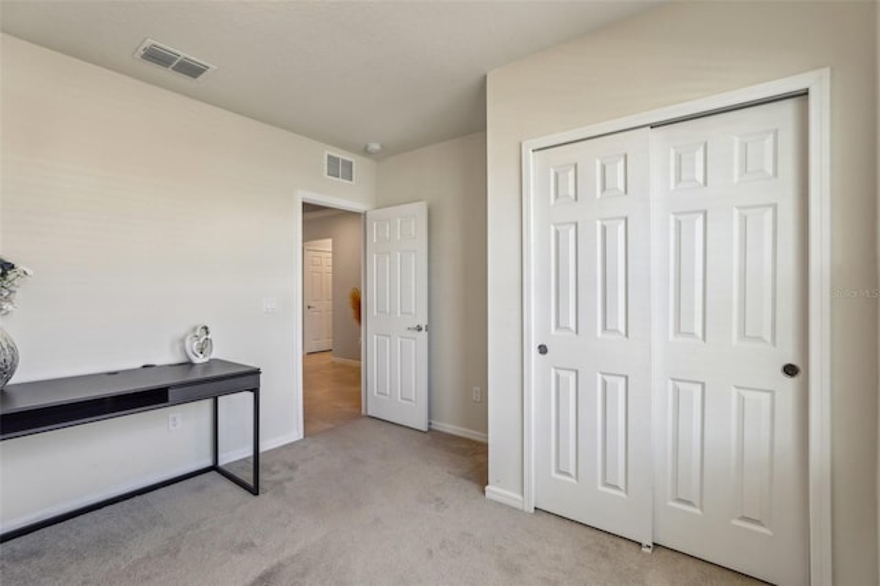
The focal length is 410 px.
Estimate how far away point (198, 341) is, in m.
2.76
